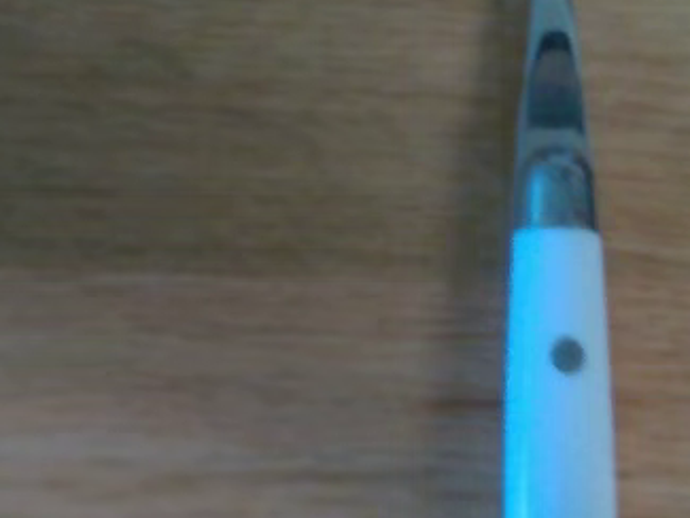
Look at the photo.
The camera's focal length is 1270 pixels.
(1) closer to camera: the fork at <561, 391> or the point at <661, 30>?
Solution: The fork at <561, 391>.
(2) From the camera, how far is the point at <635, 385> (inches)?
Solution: 8.5 inches.
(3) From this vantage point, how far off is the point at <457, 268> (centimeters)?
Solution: 21.8 centimeters.
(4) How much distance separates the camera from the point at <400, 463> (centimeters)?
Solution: 20.9 centimeters.
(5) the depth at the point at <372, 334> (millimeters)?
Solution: 214 millimeters.
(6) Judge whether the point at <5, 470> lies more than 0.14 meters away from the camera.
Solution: Yes.
